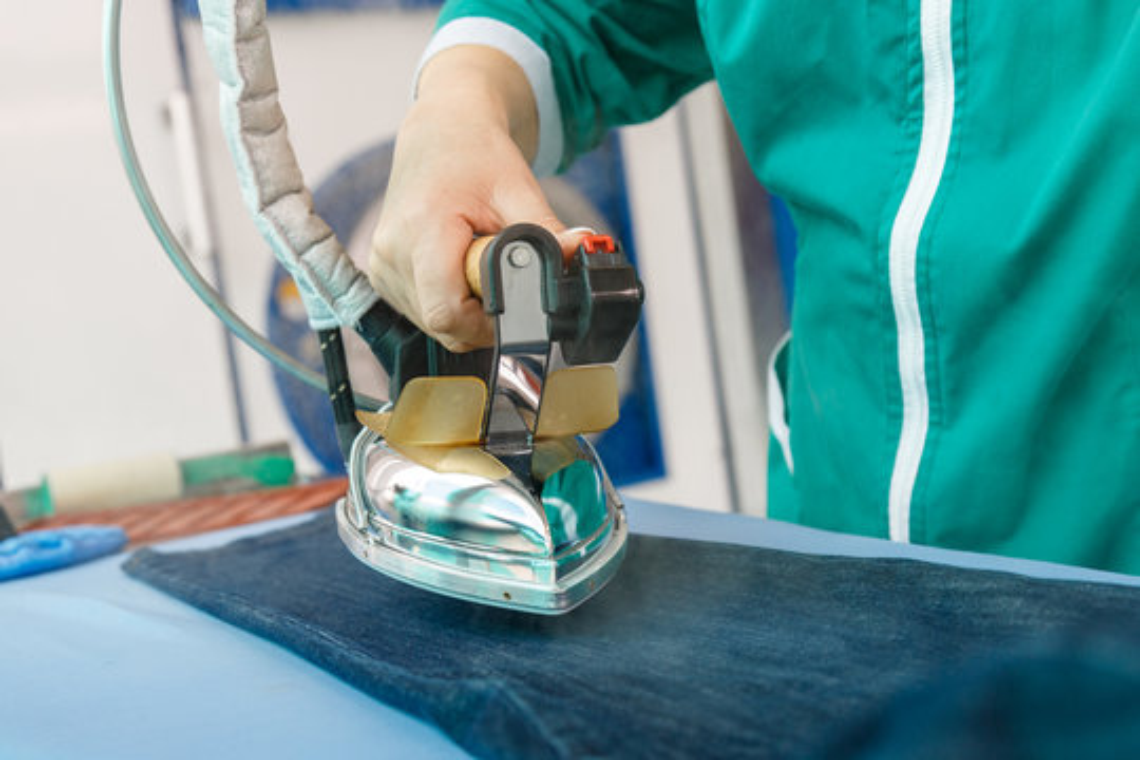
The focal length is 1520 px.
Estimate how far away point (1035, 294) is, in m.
0.79
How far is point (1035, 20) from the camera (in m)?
0.76
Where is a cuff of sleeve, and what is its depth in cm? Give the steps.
Position in the image: (526, 64)
Endpoints: (465, 17), (560, 161)
Size in the image = √((560 - 465)² + (161 - 17)²) = 173 px
True size ≈ 10.6 cm
Depth = focal length · true size / size in the image = 1520 · 10.6 / 173 = 93.1 cm
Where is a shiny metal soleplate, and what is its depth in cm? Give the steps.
Position in the image: (482, 581)
Endpoints: (340, 539), (604, 583)
Size in the image = √((604 - 340)² + (583 - 539)²) = 268 px
True size ≈ 11.6 cm
Depth = focal length · true size / size in the image = 1520 · 11.6 / 268 = 65.8 cm
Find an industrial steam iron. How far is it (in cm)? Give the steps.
Position in the image: (505, 440)
Endpoints: (446, 592), (590, 237)
Size in the image = √((590 - 446)² + (592 - 237)²) = 383 px
True size ≈ 16.8 cm
Depth = focal length · true size / size in the image = 1520 · 16.8 / 383 = 66.7 cm
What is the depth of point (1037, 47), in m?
0.77
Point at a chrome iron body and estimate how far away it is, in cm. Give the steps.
Position in the image: (484, 528)
Endpoints: (336, 507), (623, 549)
Size in the image = √((623 - 336)² + (549 - 507)²) = 290 px
True size ≈ 12.6 cm
Depth = focal length · true size / size in the image = 1520 · 12.6 / 290 = 66.0 cm
